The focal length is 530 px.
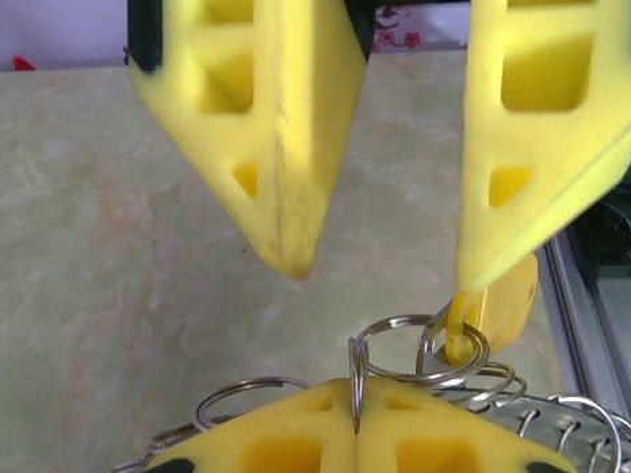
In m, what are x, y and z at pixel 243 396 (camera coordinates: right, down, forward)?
(-0.038, 0.085, 0.293)

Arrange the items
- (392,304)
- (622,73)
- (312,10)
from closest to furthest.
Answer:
(622,73)
(312,10)
(392,304)

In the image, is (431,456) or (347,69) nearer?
(431,456)

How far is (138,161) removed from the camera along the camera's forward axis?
1.627ft

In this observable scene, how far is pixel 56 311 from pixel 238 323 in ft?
0.416

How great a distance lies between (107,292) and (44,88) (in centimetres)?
41.3

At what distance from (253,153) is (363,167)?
0.373m

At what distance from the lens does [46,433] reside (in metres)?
0.293

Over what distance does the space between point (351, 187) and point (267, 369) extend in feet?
0.569

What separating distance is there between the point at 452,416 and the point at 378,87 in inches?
20.23

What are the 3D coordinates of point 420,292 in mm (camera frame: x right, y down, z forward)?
(66, 34, 330)

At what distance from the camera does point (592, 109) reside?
0.062 meters

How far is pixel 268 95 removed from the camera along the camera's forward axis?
0.075m

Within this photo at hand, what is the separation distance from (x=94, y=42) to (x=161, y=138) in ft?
1.029

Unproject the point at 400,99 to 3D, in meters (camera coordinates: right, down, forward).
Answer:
(0.086, -0.138, 0.526)

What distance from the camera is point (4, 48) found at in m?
0.762

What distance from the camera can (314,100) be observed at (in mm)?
88

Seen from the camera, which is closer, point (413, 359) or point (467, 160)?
point (467, 160)

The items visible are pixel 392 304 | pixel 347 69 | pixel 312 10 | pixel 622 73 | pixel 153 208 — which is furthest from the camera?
pixel 153 208

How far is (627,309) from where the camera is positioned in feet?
0.978

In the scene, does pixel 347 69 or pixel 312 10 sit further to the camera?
pixel 347 69

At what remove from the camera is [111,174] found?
0.487 metres

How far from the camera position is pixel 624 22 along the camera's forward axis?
2.36 inches
